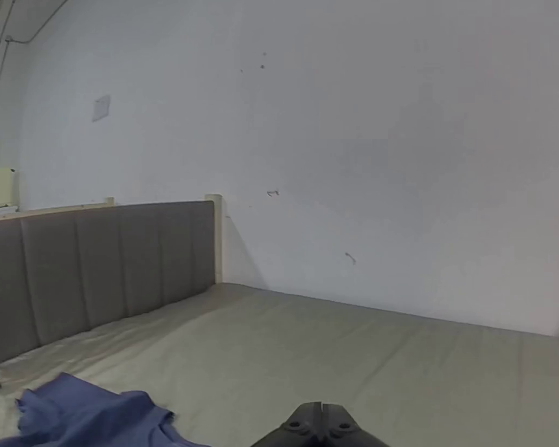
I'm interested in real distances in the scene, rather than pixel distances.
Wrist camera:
> What is the Euclidean distance between the point at column 365, row 334 and the point at column 442, row 379? Reply in plain English.
As the crow flies, the point at column 365, row 334 to the point at column 442, row 379 is 28.1 centimeters.
> Give me the depth of the point at column 365, row 334. Reply in plain English.
The camera is separated from the point at column 365, row 334 by 80.7 centimeters.
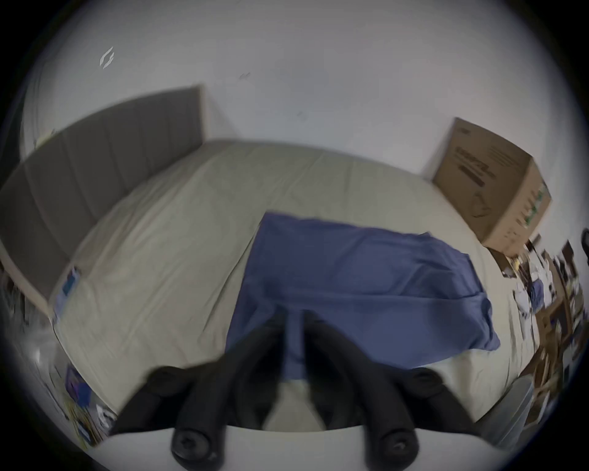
> What is the Euclidean distance between the point at column 318, row 278 and the point at column 340, row 134? Reply in plain English.
As the crow flies, the point at column 318, row 278 to the point at column 340, row 134 is 87.4 centimeters.
> Give me the depth of the point at column 322, row 211. Reply in plain English.
The camera is separated from the point at column 322, row 211 by 43.9 centimeters.
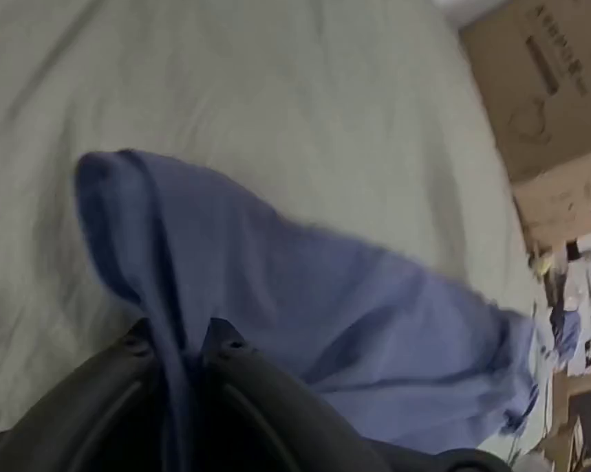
> What is the Euclidean distance between the point at column 477, row 178 and the point at column 438, row 244? Reply in plain English.
As the crow flies, the point at column 477, row 178 to the point at column 438, row 244 is 29.5 centimeters.
> Give me the depth of the point at column 501, row 231. Reply in plain English.
The camera is separated from the point at column 501, row 231 by 68.8 centimeters.
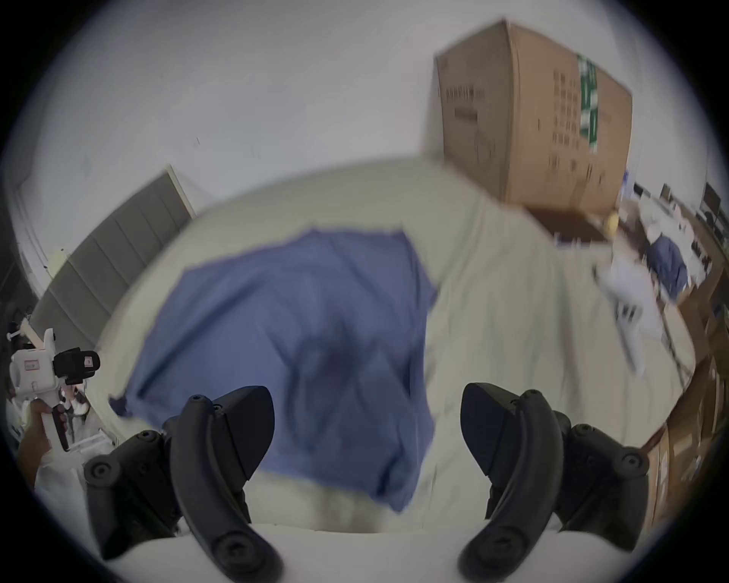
> What is the Euclidean distance between the point at column 396, row 252 and the point at column 469, row 211? Reply in plain English.
As the crow flies, the point at column 396, row 252 to the point at column 469, row 211 is 22.9 centimeters.
> Give me the depth of the point at column 426, row 119. Reply in plain English.
The camera is separated from the point at column 426, row 119 by 75.9 centimeters.
